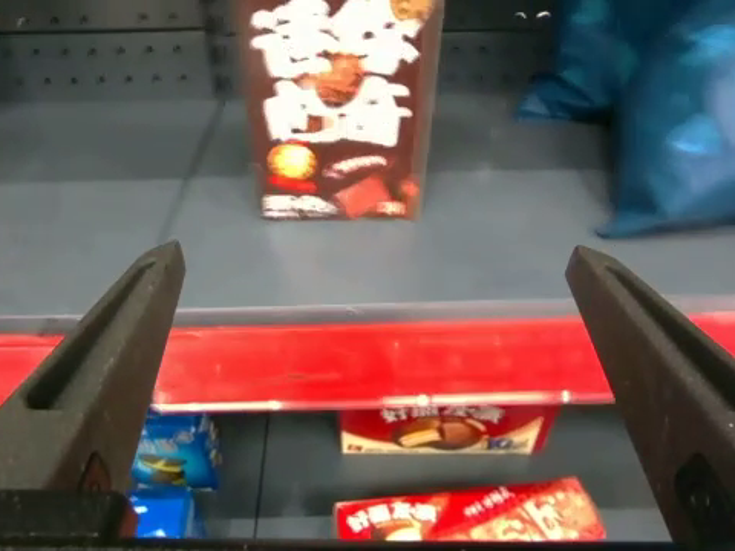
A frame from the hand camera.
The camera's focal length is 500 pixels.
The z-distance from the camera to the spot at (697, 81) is 25.1 cm.
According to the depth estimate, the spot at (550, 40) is 41.3 cm from the camera.
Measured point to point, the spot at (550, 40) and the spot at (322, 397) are 35.0 cm apart.
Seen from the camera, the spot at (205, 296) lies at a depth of 23.6 cm.
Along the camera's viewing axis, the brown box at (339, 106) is 24.4 cm out.
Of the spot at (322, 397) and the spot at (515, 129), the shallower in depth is the spot at (322, 397).
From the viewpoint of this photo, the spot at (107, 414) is 7.9 cm away.
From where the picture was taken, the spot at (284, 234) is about 27.3 cm away.
